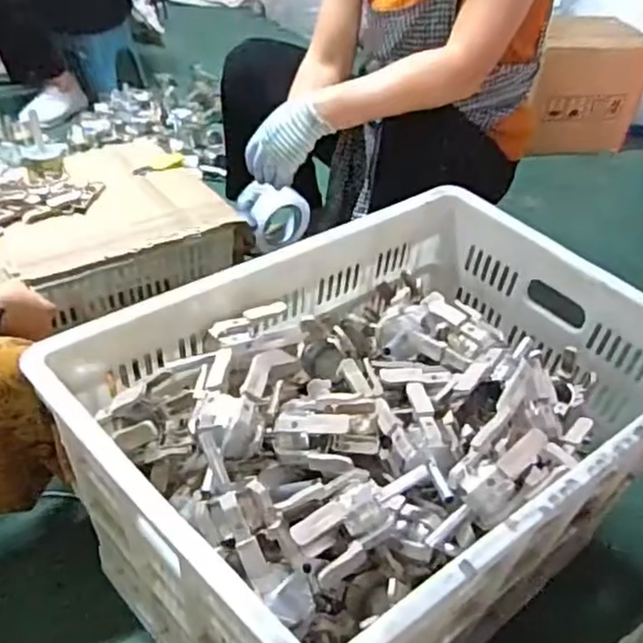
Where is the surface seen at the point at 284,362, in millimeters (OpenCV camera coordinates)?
(-48, 62, 877)

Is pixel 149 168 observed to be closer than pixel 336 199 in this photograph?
Yes

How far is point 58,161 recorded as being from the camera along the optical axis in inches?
48.06

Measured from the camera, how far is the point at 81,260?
1.045 m

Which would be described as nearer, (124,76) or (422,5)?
(422,5)

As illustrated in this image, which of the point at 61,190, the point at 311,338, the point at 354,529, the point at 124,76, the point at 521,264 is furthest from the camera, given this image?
the point at 124,76

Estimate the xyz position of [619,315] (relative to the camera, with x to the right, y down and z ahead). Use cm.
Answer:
(40.5, 0.0, 90.2)

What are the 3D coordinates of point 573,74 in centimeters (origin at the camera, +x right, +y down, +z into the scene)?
(83.1, -77.3, 235.4)

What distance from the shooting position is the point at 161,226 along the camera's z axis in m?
1.137

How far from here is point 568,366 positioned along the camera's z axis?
95.6cm

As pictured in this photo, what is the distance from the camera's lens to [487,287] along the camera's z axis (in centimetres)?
104.6

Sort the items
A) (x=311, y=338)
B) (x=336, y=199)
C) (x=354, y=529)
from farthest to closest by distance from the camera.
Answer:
(x=336, y=199), (x=311, y=338), (x=354, y=529)

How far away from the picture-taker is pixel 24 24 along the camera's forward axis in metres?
2.142

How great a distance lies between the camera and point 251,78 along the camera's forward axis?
1452 mm

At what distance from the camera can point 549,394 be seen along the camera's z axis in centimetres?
84.2

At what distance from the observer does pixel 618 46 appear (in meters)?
2.176

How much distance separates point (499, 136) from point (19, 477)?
108.7cm

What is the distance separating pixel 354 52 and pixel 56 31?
1.229 metres

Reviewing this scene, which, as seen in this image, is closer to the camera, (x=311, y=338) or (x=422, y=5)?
(x=311, y=338)

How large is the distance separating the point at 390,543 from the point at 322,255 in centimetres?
40.3

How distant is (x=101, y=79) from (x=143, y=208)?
1294 mm

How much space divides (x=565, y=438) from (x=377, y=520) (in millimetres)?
345

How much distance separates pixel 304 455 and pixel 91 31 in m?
1.908
